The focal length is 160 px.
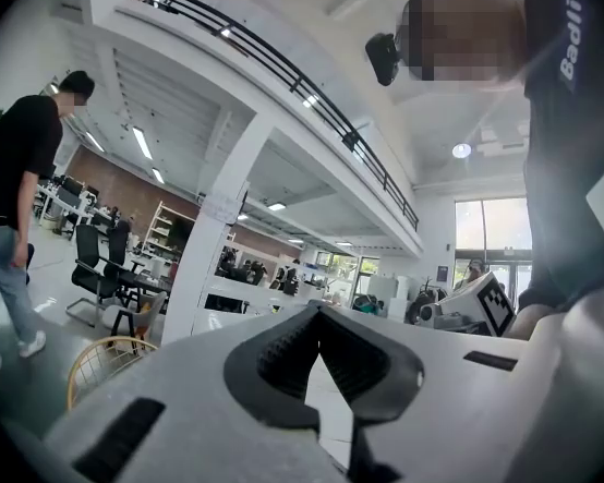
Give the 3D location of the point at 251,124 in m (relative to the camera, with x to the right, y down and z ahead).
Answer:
(-0.479, -1.042, 1.255)

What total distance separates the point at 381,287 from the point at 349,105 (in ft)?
16.687

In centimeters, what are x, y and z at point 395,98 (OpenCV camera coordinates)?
(224.2, -349.3, 278.4)

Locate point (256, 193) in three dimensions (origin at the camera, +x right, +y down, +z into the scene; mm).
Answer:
(-1114, -1155, 3850)

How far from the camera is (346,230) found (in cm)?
447.7

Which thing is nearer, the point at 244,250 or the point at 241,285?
the point at 244,250

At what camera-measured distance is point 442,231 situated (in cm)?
385.6

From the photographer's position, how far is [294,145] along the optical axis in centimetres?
158.0

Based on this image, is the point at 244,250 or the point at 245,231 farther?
the point at 245,231

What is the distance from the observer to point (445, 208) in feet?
12.865

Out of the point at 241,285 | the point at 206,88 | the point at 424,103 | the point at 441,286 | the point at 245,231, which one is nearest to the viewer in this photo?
the point at 206,88

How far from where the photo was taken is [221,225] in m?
1.209

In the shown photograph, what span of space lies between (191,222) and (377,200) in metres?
5.897

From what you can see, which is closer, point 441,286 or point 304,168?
point 304,168

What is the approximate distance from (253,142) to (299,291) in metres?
1.848

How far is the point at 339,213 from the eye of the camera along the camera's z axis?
11.937 feet

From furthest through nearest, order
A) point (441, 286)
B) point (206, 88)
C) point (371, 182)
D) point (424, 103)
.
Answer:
point (441, 286) → point (424, 103) → point (371, 182) → point (206, 88)

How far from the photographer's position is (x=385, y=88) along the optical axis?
2666 millimetres

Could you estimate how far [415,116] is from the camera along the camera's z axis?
2.968 meters

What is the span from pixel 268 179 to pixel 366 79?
10.944 ft

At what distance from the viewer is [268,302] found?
1613 millimetres

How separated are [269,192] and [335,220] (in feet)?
5.913

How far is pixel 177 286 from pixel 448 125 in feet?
19.710
